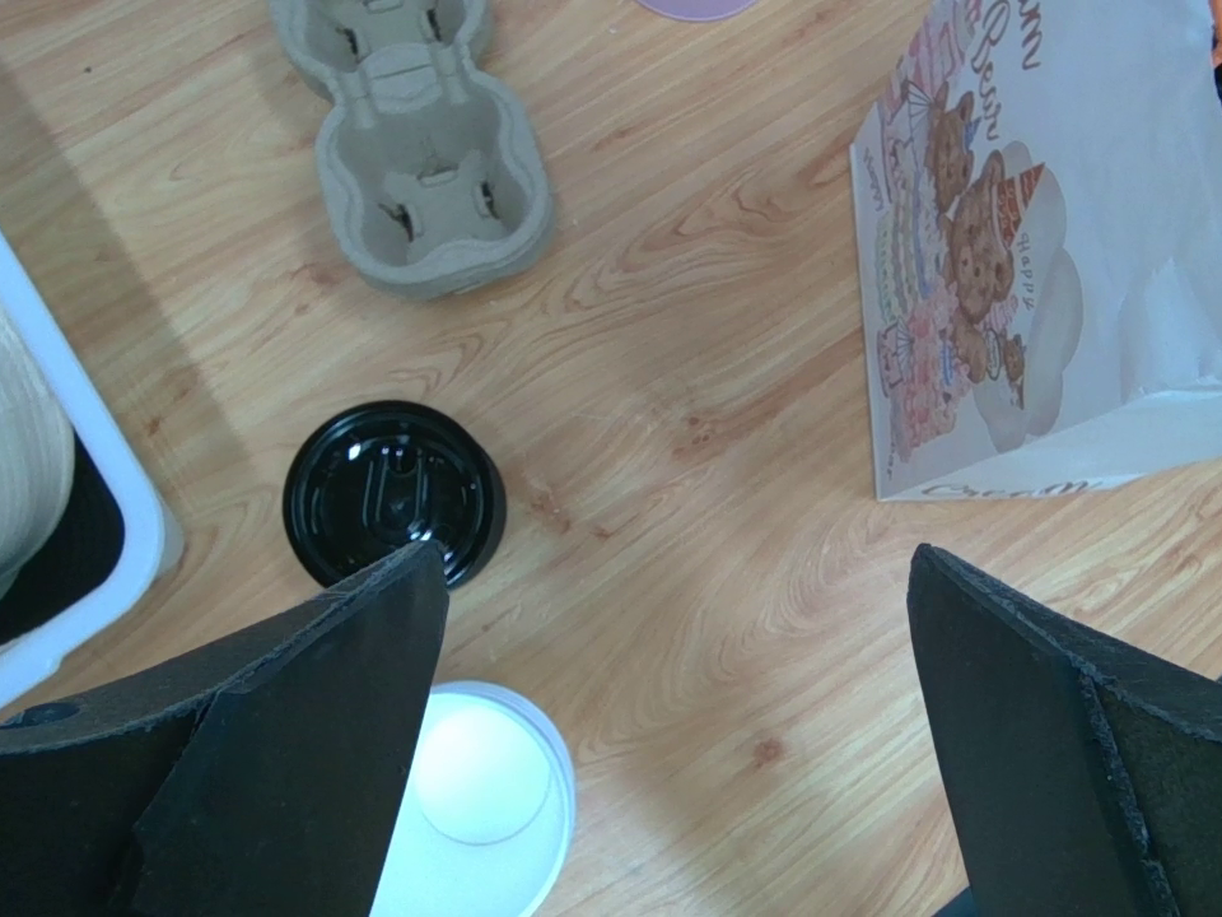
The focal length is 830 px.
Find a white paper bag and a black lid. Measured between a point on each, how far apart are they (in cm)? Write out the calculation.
White paper bag: at (1083, 361), depth ≈ 24.2 cm
Black lid: at (393, 482), depth ≈ 36.2 cm
Difference across the image ≈ 24.7 cm
Depth difference = 36.2 - 24.2 = 12.0 cm
Straight-line distance = √(difference across the image² + depth difference²) = √(24.7² + 12.0²) = 27.5 cm
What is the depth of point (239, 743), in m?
0.079
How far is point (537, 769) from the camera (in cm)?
31.5
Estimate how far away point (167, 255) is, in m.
0.447
